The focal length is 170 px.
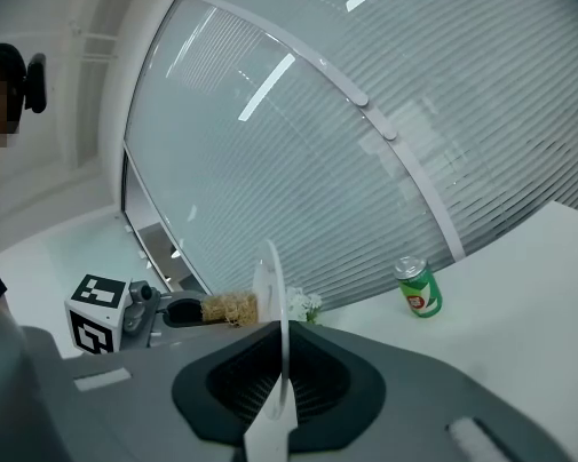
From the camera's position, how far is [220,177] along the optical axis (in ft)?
1.998

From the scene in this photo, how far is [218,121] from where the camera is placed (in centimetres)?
52.6

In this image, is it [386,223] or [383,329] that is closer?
[383,329]

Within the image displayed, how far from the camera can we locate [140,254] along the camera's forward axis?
1.447 metres

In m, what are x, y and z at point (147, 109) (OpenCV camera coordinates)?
(-0.809, -0.710, 0.699)

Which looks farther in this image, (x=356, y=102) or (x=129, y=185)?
(x=129, y=185)

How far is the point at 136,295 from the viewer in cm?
15.1

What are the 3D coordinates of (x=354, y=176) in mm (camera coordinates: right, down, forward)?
(163, -137, 408)

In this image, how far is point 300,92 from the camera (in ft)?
1.261

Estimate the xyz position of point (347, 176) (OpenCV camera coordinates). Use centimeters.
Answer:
(14.8, -13.8, 41.6)

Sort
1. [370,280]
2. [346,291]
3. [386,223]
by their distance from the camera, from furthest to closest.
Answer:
[346,291] → [370,280] → [386,223]

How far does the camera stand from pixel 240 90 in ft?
1.475

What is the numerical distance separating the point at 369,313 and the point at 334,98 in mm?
535

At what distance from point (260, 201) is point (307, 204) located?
0.165 meters

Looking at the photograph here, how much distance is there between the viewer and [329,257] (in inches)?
20.35

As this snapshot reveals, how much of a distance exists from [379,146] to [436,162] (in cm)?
13.4

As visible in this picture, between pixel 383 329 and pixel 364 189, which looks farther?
pixel 364 189

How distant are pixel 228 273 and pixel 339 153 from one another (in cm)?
69.7

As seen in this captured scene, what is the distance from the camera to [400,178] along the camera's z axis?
0.358 metres

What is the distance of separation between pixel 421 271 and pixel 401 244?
0.188 meters

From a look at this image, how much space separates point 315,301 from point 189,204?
2.327 ft

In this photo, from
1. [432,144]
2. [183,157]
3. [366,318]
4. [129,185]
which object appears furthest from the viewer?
[129,185]

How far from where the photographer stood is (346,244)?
1.566 feet
